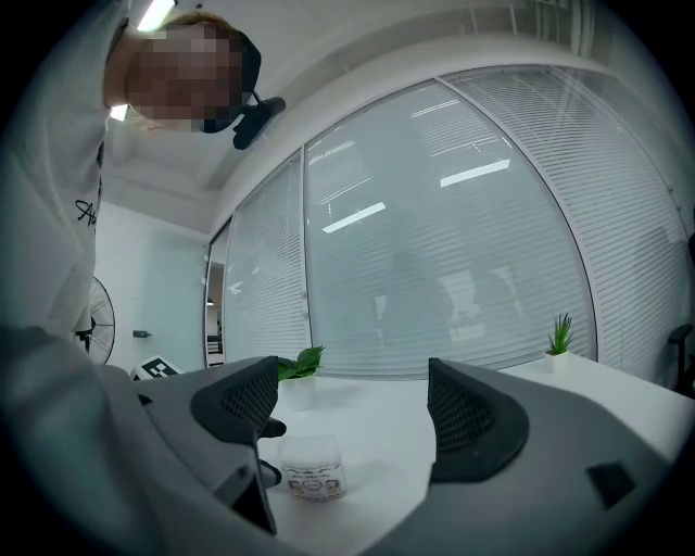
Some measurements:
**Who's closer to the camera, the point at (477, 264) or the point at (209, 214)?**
point at (477, 264)

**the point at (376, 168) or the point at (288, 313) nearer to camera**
point at (376, 168)

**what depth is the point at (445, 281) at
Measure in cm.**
46.7

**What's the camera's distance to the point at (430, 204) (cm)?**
52.0

